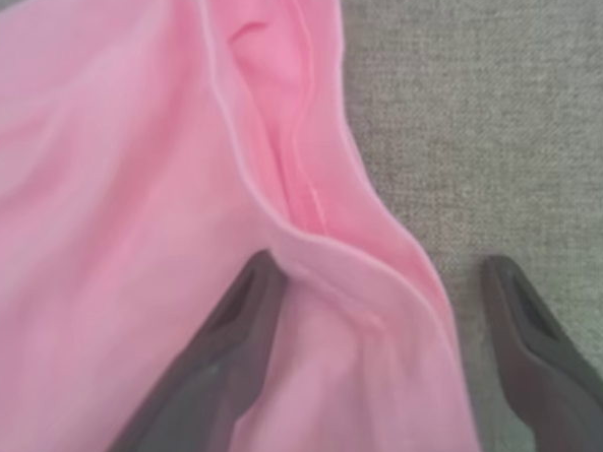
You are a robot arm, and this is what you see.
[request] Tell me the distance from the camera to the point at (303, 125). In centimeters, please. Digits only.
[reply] 10.2
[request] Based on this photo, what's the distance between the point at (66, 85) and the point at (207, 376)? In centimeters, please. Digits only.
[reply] 7.2
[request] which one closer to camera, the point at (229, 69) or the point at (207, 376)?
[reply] point at (207, 376)
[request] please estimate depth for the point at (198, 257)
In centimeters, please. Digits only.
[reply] 10.3
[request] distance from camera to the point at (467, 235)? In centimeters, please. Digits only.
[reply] 9.7
